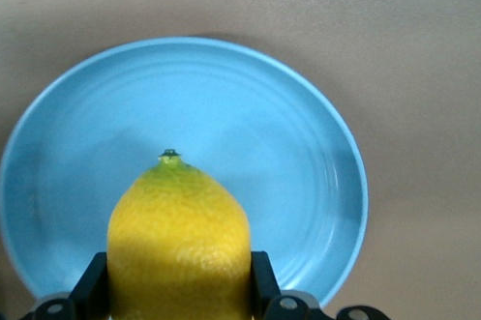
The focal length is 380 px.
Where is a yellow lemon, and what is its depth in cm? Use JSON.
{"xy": [179, 265], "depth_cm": 12.6}
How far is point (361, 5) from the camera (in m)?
0.194
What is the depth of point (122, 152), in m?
0.214
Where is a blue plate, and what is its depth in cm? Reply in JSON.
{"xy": [300, 158], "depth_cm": 20.8}
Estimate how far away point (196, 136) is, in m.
0.210
